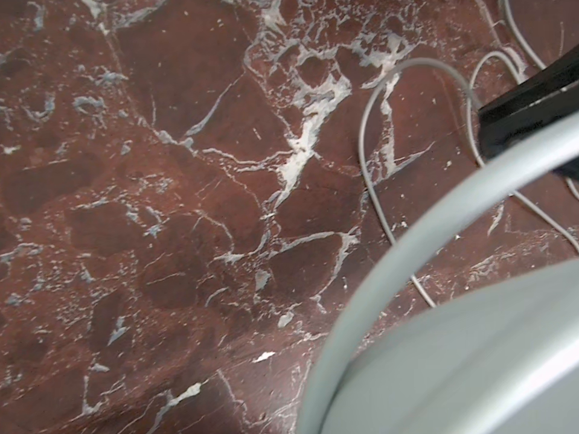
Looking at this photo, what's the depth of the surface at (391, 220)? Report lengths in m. 0.321
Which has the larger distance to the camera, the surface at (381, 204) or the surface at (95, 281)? surface at (381, 204)
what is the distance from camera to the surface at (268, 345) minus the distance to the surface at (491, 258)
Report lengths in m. -0.078
